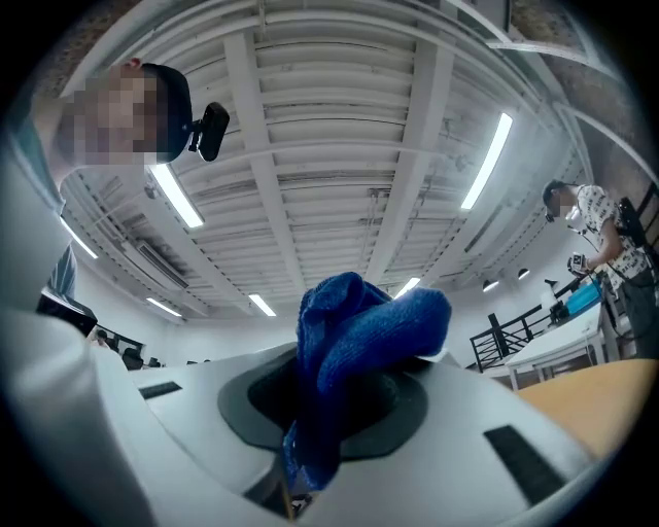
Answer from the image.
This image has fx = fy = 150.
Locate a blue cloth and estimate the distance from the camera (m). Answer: [355, 345], 0.07 metres
